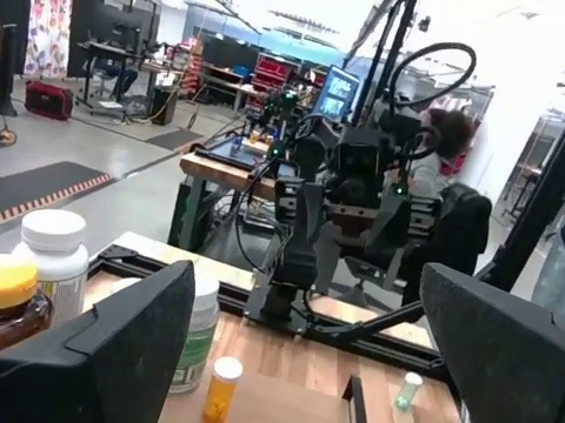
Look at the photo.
The spot at pixel [168, 257] appears at a camera distance of 86 cm.
Between the spot at pixel [336, 212] and the spot at pixel [184, 21], the distance is 596 cm.
By my estimate, the spot at pixel [220, 156] is 193 cm from the camera.
The spot at pixel [288, 347] sits 71 cm from the camera.
The depth at the spot at pixel [181, 131] is 575 cm.
Looking at the spot at pixel [336, 212] and the spot at pixel [184, 21], the one further back is the spot at pixel [184, 21].
